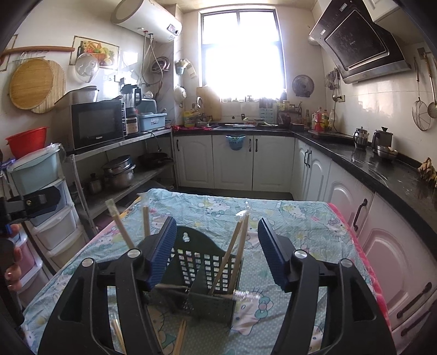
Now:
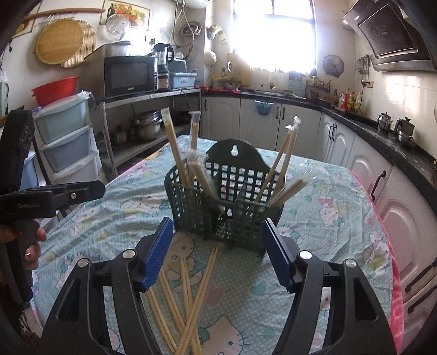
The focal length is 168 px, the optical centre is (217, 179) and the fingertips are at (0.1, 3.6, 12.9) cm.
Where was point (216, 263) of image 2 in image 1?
[185, 336]
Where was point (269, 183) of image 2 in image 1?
[227, 264]
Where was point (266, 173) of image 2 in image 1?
[222, 257]
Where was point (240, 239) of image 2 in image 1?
[206, 313]
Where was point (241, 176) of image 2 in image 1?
[197, 258]
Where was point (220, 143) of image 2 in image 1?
[171, 228]
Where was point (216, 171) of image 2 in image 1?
[173, 254]
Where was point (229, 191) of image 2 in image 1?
[189, 270]
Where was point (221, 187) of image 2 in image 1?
[181, 267]
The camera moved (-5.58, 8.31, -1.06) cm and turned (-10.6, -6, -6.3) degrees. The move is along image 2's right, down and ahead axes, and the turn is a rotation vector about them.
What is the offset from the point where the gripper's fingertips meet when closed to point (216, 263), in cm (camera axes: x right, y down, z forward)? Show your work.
Same point in image 1: (185, 336)
Lens distortion: too large to triangulate
Estimated depth ~ 24.5 cm
Right of the camera ~ -0.1 cm
Down from the camera ~ 13.4 cm
Offset = (right, down, depth) - fingertips = (-0.1, 13.4, 24.5) - (0.1, 3.6, 12.9) = (-0.2, 9.8, 11.6) cm
Between the fingers? no
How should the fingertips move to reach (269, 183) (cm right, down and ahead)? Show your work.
Same point in image 1: (227, 264)
Lens distortion: too large to triangulate
Estimated depth ~ 26.8 cm
Right of the camera ~ 8.7 cm
Down from the camera ~ 0.7 cm
Offset = (right, down, depth) - fingertips = (8.7, 0.7, 26.8) - (0.1, 3.6, 12.9) = (8.6, -2.9, 13.9) cm
Between the fingers? no
